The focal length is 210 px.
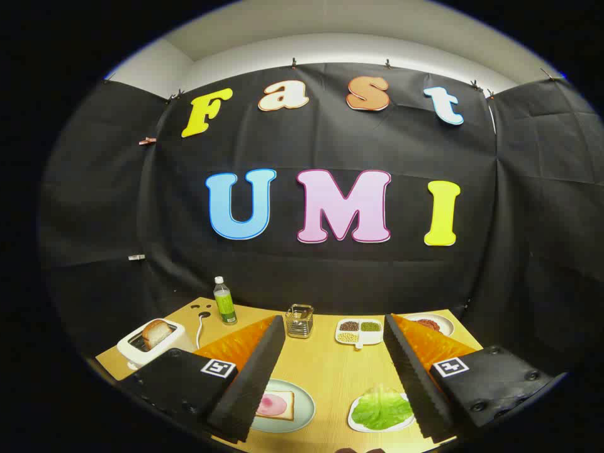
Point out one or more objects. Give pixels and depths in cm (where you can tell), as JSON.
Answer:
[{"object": "green-labelled bottle", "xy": [224, 302], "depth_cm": 67.5}, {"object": "wooden table", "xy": [333, 370], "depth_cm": 41.9}, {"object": "pale round plate", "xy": [301, 412]}, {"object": "white toaster", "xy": [141, 352]}, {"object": "small glass jar", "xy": [300, 321]}, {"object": "white tray", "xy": [357, 425]}]

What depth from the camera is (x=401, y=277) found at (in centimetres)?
77.3

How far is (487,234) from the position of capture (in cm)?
70.2

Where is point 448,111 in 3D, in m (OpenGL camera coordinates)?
(0.716, 0.714, -0.704)

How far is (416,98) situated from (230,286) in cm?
140.9

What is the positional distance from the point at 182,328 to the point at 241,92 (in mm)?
1202

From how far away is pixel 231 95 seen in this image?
2.860 feet

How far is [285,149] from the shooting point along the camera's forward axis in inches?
32.80

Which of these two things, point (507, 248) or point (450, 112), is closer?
point (507, 248)

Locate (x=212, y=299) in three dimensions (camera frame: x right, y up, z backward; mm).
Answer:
(-485, -419, -949)

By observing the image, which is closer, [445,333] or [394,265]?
[445,333]

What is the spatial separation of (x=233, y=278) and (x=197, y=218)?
37.2cm

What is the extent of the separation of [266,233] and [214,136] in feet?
2.070

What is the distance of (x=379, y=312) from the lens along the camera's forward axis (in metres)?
0.790

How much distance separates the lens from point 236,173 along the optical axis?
875mm

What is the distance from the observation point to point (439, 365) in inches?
2.07

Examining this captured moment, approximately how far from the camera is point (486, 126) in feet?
2.168

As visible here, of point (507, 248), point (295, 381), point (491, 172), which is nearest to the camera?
point (295, 381)
